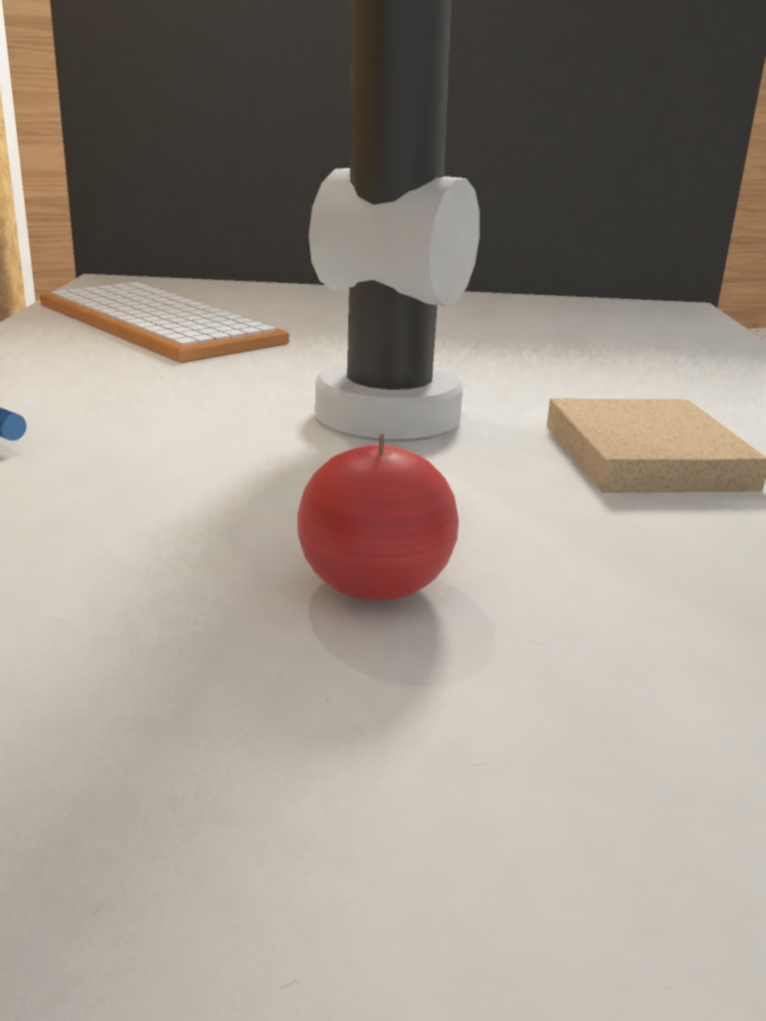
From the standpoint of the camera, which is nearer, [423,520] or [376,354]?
[423,520]

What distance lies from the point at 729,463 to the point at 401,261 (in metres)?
0.27

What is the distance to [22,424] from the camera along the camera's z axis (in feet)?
2.13

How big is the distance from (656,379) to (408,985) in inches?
28.60

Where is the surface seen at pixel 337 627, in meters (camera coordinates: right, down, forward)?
(-0.023, 0.058, 0.461)

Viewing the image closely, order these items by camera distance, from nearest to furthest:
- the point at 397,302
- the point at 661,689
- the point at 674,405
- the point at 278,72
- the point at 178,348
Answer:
the point at 661,689, the point at 397,302, the point at 674,405, the point at 178,348, the point at 278,72

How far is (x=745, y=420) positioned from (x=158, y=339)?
550mm

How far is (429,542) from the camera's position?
1.481 feet

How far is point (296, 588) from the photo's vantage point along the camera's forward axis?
0.49 meters

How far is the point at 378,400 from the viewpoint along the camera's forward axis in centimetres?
69.3

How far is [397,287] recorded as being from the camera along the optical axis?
0.68 m

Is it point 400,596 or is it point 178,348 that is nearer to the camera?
point 400,596

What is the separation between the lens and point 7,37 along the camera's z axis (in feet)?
9.17

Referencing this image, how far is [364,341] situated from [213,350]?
247mm

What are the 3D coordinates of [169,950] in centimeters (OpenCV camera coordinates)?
(-6.6, 13.6, 28.6)

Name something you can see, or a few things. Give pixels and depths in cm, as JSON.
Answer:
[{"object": "box", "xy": [654, 446], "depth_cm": 65.3}]

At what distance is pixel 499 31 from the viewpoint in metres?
1.13

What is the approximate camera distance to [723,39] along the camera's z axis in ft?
3.70
